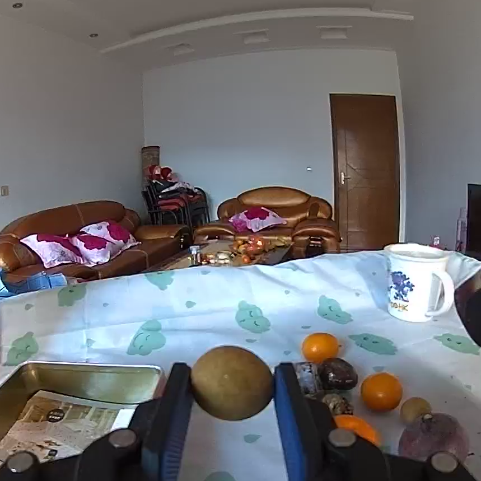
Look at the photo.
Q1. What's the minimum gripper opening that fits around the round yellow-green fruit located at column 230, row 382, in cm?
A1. 2.6

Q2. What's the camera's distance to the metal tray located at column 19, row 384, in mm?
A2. 271

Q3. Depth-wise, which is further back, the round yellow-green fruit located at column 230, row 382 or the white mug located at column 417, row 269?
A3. white mug

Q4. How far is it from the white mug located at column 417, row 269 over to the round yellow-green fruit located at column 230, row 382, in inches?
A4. 15.6

